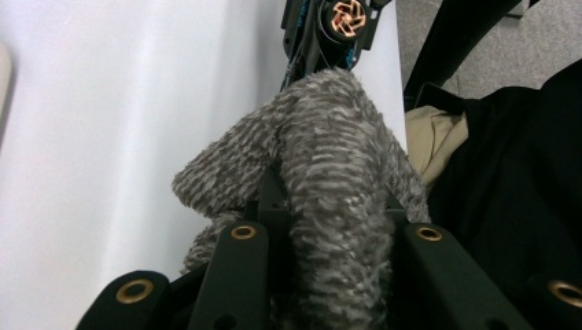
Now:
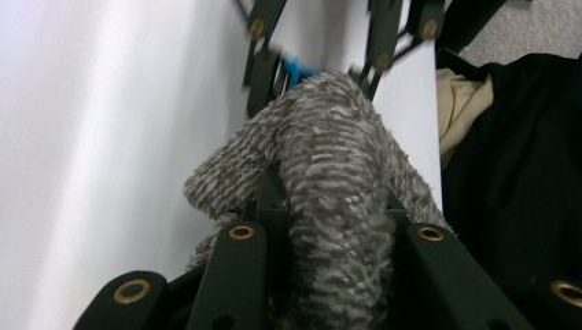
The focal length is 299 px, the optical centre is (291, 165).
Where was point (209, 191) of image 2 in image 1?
moved
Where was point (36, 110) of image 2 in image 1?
[83, 180]
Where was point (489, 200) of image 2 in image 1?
[463, 229]
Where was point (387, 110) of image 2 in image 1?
hidden
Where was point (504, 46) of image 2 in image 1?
[496, 62]
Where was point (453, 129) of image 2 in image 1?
[434, 163]
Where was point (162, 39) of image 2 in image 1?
[178, 115]
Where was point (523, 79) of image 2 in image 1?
[492, 116]
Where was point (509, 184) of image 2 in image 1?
[480, 215]
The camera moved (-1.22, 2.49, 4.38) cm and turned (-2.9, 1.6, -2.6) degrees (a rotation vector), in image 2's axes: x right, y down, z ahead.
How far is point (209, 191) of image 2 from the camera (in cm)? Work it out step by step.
In image 1: it moved, so can't triangulate
Estimated depth ≈ 9.7 cm
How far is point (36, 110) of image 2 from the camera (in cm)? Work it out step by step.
In image 1: (83, 180)
Lens distortion: small
Corrected for the turn = (83, 180) rotated by (2.9, -1.6, 2.6) degrees = (70, 155)
Disparity in y = 155 - 110 = 45 px
Pixels from centre = 155 - 165 = -10 px
Depth = (focal length · move down - pixels from centre · move ahead) / disparity = (299 · 2.49 - (-10) · 4.38) / 45 = (744.51 - (-43.8)) / 45 = 788.31 / 45 = 17.5 cm
